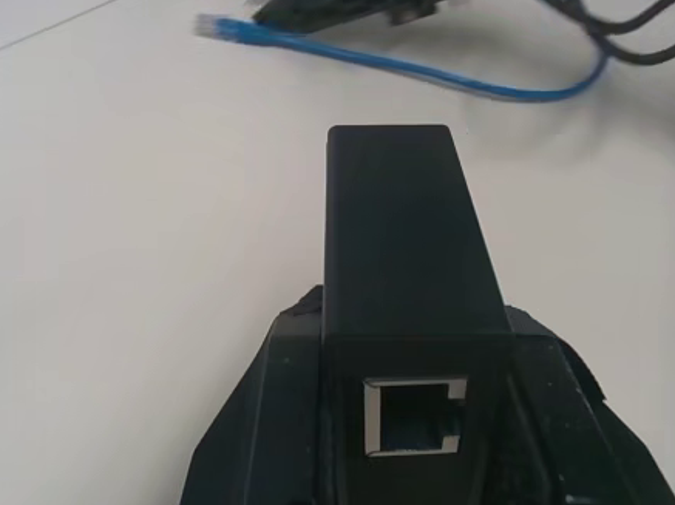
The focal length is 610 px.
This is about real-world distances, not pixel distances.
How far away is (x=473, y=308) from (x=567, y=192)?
234 mm

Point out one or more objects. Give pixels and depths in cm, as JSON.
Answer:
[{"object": "box", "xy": [402, 305], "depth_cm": 7.0}]

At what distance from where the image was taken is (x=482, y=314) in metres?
0.069

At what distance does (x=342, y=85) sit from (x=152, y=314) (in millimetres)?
169

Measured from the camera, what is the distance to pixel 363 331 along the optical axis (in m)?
0.066

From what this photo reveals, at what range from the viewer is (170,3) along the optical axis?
338 mm

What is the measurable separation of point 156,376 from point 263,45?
0.206 metres

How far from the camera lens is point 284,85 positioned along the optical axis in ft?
0.991

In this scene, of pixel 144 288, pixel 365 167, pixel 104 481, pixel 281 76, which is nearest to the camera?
pixel 365 167

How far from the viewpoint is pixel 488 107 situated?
32.3 centimetres

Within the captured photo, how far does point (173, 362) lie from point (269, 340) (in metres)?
0.117

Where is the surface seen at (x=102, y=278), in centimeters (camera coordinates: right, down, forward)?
(-7.7, 0.9, 20.1)

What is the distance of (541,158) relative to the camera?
0.980 ft

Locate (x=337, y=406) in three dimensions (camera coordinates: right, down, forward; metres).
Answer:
(0.000, 0.018, 0.070)

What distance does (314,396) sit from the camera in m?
0.067

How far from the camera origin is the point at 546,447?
0.061 meters

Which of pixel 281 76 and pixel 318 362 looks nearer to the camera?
pixel 318 362

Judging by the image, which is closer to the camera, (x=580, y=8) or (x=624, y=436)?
(x=624, y=436)
